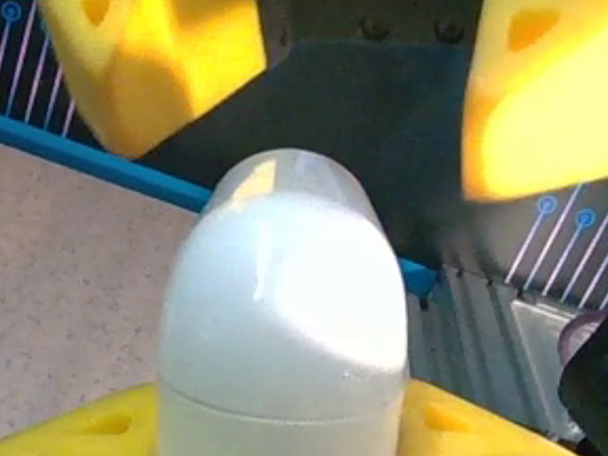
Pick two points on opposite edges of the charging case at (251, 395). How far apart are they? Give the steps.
Actual span: about 2.0 cm
Endpoints: (160, 393), (405, 399)
Span in pixels = sqrt((405 - 160)^2 + (399 - 393)^2) = 245 px
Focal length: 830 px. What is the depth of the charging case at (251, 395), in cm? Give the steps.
Distance = focal length * actual span / span in pixels = 830 * 2.0 / 245 = 6.8 cm
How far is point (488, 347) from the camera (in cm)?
64.5
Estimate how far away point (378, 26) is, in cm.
17.7
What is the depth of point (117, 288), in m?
0.556
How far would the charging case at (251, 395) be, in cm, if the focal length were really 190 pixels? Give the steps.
Distance = focal length * actual span / span in pixels = 190 * 2.0 / 245 = 1.6 cm
